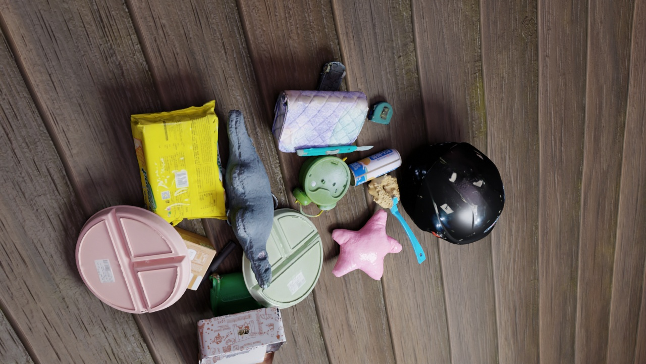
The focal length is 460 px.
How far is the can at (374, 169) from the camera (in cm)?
112.0
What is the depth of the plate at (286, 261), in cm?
105.5
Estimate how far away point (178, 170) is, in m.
0.856
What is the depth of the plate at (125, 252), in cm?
88.6
